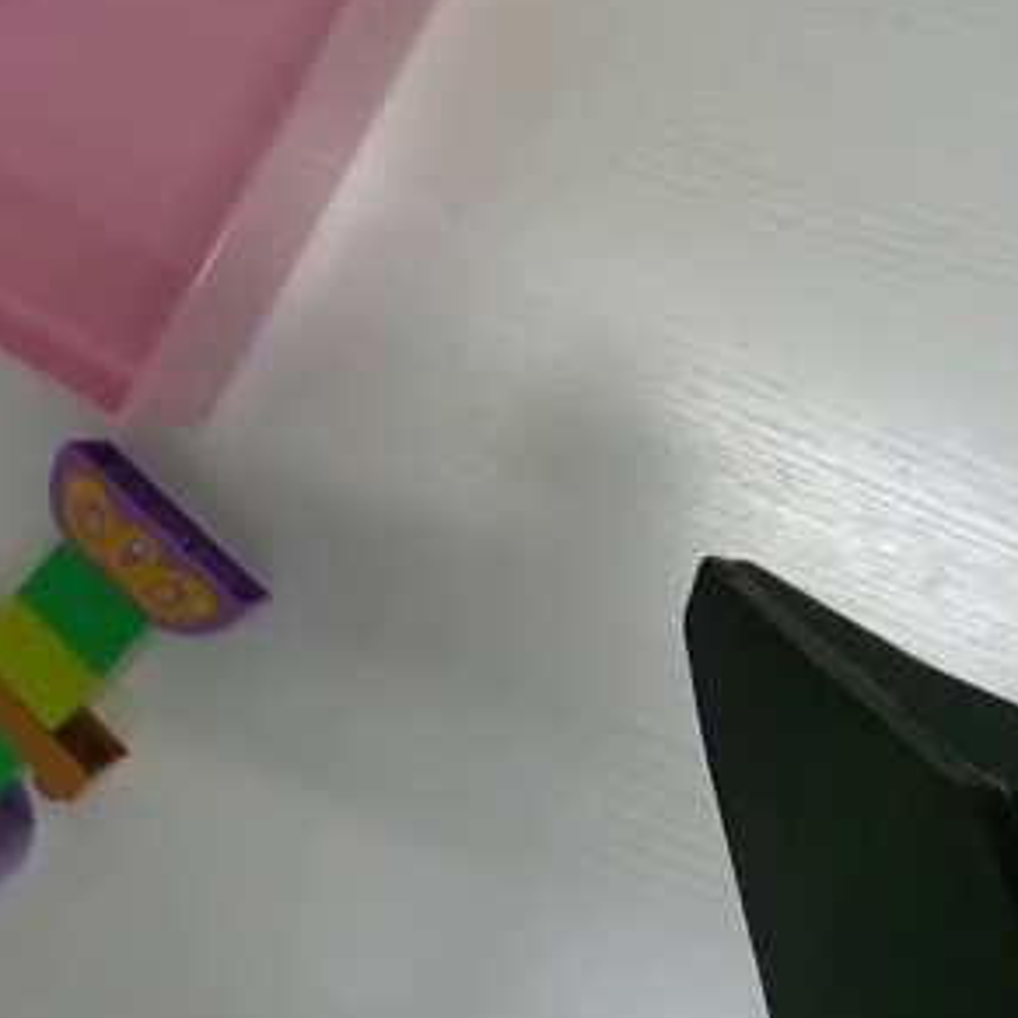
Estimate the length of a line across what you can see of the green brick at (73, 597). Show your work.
Real size ≈ 3.2 cm
Edges: (40, 564), (129, 654)
Size in the image = √((129 − 40)² + (654 − 564)²) = 127 px
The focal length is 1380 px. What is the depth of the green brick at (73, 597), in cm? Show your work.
Distance = focal length × real size / size in the image = 1380 × 3.2 / 127 = 34.8 cm
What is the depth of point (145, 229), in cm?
37.7
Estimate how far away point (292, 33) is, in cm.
37.2
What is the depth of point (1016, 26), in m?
0.345
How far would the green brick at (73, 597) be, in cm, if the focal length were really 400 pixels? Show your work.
Distance = focal length × real size / size in the image = 400 × 3.2 / 127 = 10.1 cm
